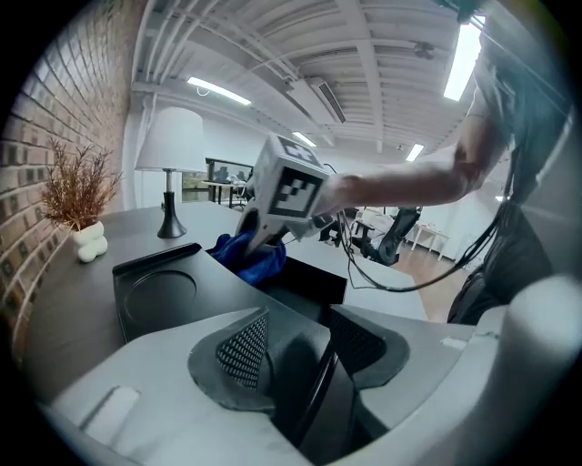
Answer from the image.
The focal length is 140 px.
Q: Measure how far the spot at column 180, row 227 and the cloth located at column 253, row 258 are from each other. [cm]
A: 35 cm
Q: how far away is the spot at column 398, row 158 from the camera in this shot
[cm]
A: 333 cm
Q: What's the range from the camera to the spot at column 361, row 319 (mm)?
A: 69 mm
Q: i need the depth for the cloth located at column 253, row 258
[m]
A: 0.21 m
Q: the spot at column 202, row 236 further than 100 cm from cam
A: no
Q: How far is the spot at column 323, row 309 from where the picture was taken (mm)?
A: 233 mm
